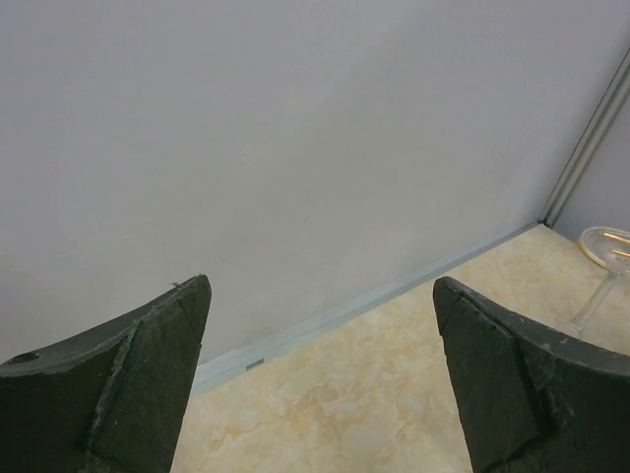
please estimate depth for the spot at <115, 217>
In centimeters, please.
It's roughly 32.9 cm from the lens.
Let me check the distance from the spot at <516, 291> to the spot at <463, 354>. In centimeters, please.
My estimate is 63.3 cm.
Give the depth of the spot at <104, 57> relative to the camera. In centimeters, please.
Roughly 25.9 cm from the viewpoint.
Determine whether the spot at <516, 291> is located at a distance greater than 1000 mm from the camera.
No.
